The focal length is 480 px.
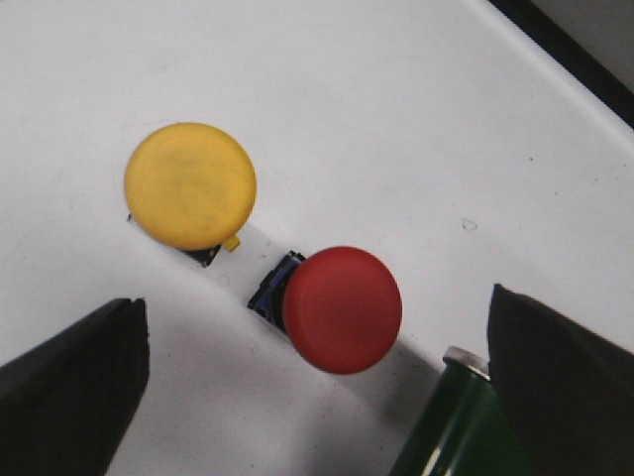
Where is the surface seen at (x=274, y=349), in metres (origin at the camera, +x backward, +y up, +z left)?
(-0.216, -0.059, 0.019)

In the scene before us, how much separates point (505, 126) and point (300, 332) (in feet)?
0.611

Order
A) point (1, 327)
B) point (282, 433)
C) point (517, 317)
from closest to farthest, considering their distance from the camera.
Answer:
point (517, 317) < point (1, 327) < point (282, 433)

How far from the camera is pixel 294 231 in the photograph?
0.228 m

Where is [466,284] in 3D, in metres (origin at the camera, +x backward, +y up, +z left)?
(-0.247, -0.035, -0.075)

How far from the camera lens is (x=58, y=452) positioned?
0.069 meters

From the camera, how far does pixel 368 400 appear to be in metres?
0.222

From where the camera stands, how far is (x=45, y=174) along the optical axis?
8.04 inches

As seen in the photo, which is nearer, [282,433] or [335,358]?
[335,358]

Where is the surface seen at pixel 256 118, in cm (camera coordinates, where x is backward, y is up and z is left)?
(-23.3, 4.7, 3.0)

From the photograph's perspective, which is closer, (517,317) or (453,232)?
(517,317)

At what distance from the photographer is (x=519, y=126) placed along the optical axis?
0.273 meters

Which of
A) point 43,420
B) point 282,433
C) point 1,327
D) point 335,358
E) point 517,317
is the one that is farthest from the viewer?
point 282,433

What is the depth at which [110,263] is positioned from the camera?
205 mm

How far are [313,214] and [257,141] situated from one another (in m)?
0.044

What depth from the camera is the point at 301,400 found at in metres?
0.215

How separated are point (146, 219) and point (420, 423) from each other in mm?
113

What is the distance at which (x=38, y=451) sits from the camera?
0.064 meters

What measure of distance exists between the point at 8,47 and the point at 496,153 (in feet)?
0.788

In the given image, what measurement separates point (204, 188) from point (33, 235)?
99mm

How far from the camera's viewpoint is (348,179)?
24.0 cm

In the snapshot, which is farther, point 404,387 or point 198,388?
point 404,387

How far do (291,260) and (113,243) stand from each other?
0.076 meters
